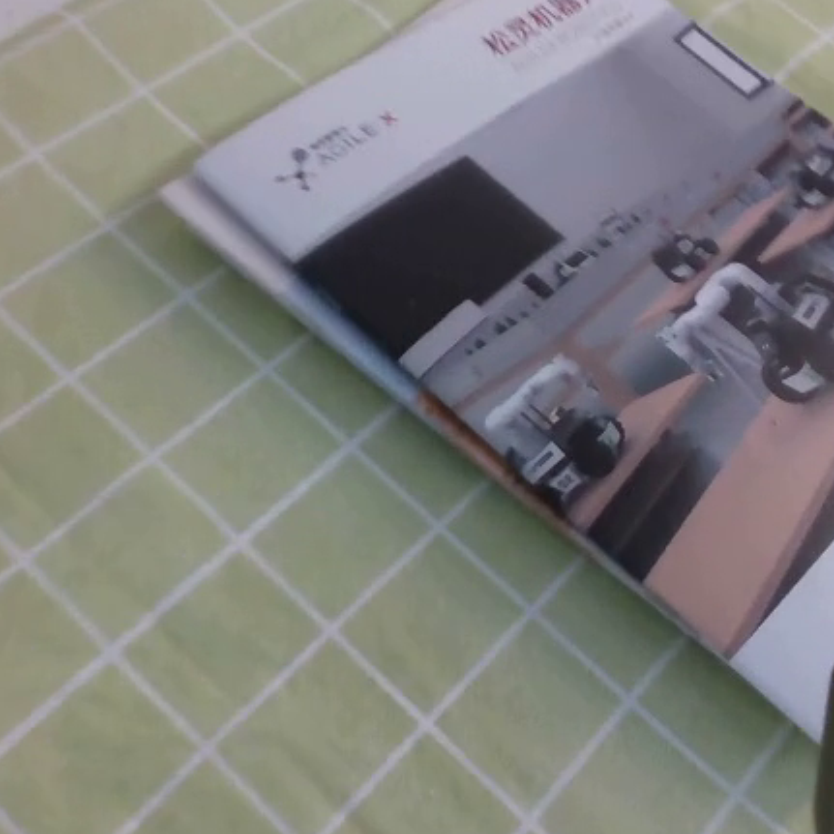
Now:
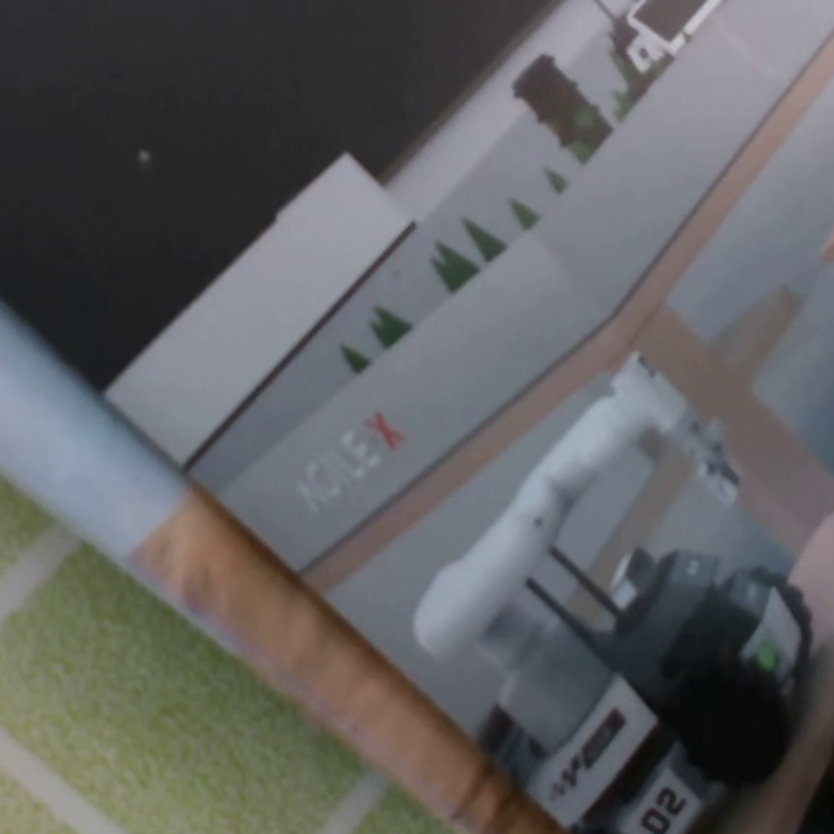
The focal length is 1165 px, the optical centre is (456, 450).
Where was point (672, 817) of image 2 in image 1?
[569, 483]
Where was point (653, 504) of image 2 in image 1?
[566, 395]
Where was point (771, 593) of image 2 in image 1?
[609, 422]
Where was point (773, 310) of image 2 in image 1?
[610, 344]
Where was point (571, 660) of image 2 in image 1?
[536, 436]
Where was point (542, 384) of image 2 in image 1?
[529, 360]
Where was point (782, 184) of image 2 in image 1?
[615, 308]
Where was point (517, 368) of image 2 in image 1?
[521, 356]
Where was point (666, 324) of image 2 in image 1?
[572, 346]
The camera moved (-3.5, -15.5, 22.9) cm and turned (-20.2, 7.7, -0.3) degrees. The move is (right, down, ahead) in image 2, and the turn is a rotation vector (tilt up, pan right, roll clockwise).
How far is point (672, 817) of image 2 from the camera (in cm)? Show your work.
In image 1: (569, 483)
Lens distortion: small
Without the rotation = (569, 483) rotated by (20.2, -7.7, 0.3) degrees = (413, 59)
Shift in y = 59 - 817 = -758 px
Pixels from centre = 59 - 450 = -391 px
Depth = (focal length * move down - pixels from centre * move ahead) / shift = (1165 * (-15.5) - (-391) * 22.9) / (-758) = (-18057.5 - (-8953.9)) / (-758) = -9103.6 / (-758) = 12.0 cm
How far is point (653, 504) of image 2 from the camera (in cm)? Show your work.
In image 1: (566, 395)
Lens distortion: small
Without the rotation = (566, 395) rotated by (20.2, -7.7, 0.3) degrees = (411, -42)
Shift in y = -42 - 504 = -546 px
Pixels from centre = -42 - 450 = -492 px
Depth = (focal length * move down - pixels from centre * move ahead) / shift = (1165 * (-15.5) - (-492) * 22.9) / (-546) = (-18057.5 - (-11266.8)) / (-546) = -6790.7 / (-546) = 12.4 cm
